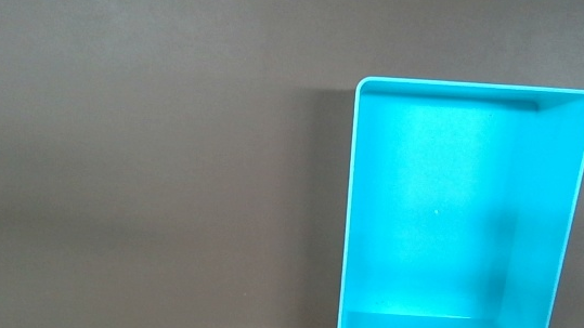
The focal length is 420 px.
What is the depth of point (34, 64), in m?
0.52
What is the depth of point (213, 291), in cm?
58.7
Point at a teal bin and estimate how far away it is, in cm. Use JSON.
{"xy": [465, 174], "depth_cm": 53.3}
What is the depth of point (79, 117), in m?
0.53
